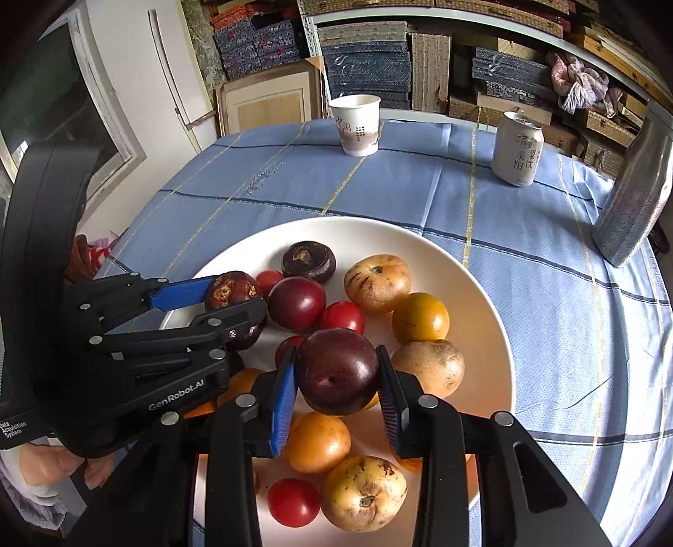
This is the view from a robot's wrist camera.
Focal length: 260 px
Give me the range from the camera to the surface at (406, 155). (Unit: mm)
331 mm.

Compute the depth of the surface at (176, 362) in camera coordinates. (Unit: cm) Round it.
8 cm.

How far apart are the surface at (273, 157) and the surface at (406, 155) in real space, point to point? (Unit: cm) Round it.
22 cm.

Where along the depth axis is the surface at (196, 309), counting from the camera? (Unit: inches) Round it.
8 in.

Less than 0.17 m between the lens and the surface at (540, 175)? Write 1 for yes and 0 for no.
0

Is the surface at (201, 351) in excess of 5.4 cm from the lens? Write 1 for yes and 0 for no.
1

